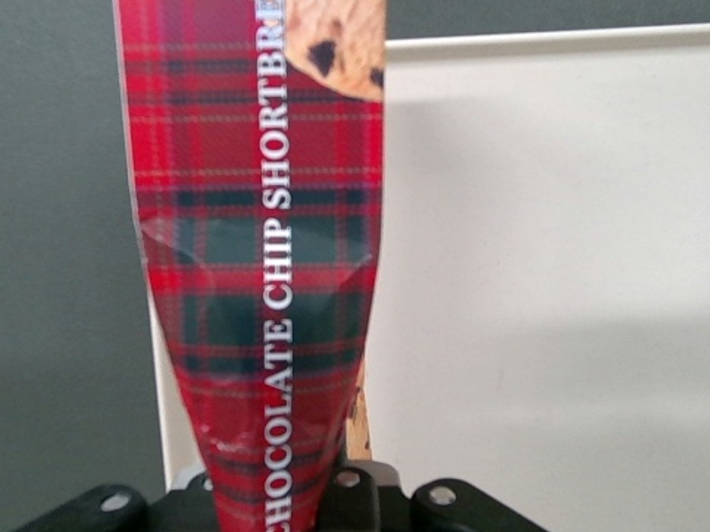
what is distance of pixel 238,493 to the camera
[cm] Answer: Pixel 238,493 has a depth from the camera of 8.5 cm.
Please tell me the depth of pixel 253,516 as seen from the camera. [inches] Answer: Pixel 253,516 appears at a camera distance of 3.4 in.
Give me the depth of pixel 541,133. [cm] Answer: The range from the camera to pixel 541,133 is 24.4 cm.
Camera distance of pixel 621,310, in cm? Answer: Measured from the camera, pixel 621,310 is 25.6 cm away.
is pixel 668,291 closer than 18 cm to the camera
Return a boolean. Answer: False
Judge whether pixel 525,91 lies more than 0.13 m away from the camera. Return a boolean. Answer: True
